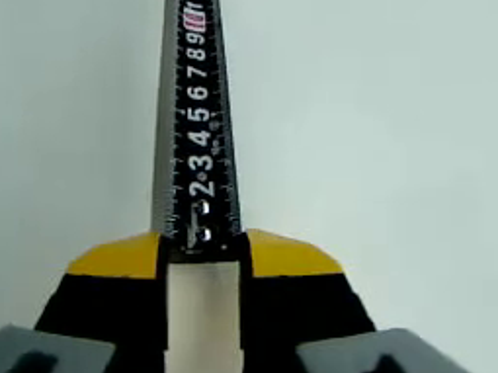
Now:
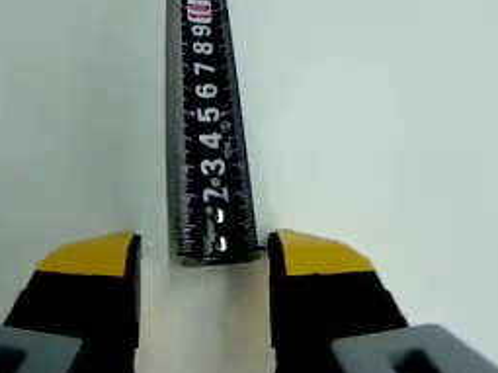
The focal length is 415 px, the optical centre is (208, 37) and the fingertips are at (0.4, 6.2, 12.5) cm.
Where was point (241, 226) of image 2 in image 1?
[226, 218]
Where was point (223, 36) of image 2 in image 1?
[216, 45]
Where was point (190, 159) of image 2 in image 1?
[178, 153]
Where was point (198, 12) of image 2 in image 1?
[193, 21]
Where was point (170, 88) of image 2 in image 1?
[164, 90]
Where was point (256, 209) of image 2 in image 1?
[241, 202]
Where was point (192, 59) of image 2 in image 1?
[185, 63]
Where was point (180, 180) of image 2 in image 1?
[167, 173]
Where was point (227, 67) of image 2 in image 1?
[218, 73]
